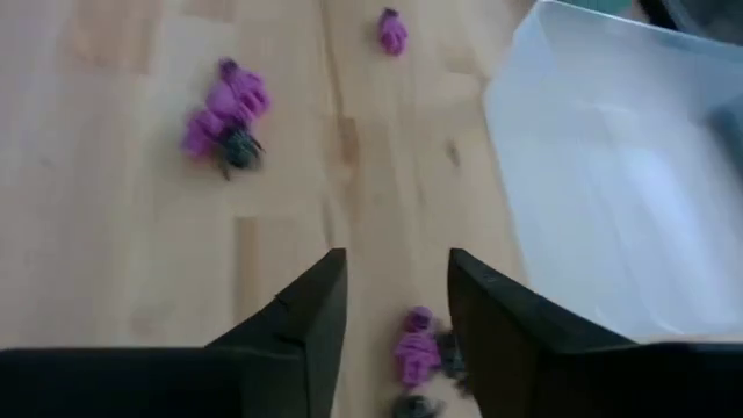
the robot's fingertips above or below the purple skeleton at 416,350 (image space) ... Above
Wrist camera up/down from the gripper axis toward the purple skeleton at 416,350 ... Down
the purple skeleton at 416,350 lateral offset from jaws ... Right by 1.1 centimetres
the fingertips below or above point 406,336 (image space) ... Above
